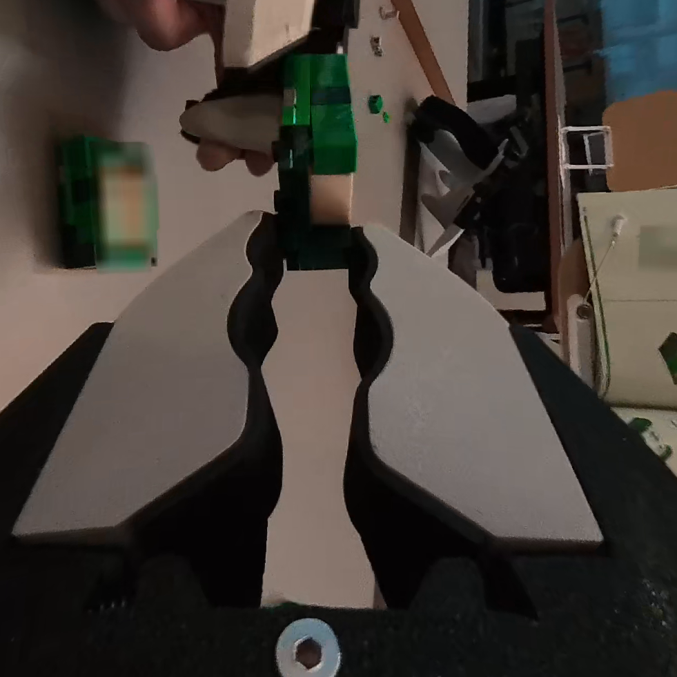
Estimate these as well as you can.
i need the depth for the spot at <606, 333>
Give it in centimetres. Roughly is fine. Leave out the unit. 46
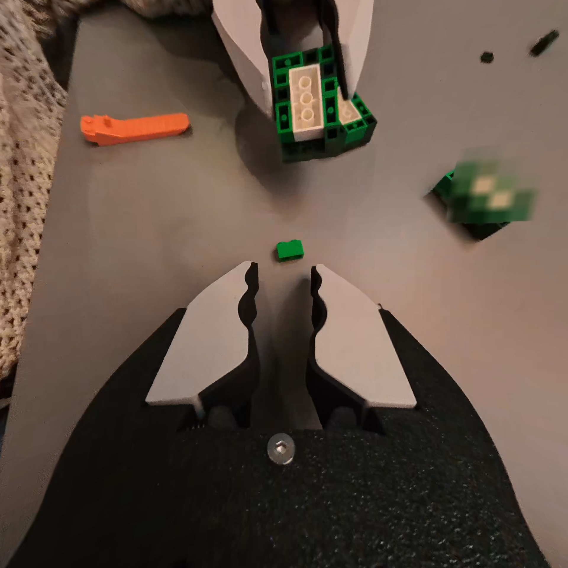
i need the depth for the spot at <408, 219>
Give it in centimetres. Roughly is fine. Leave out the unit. 17
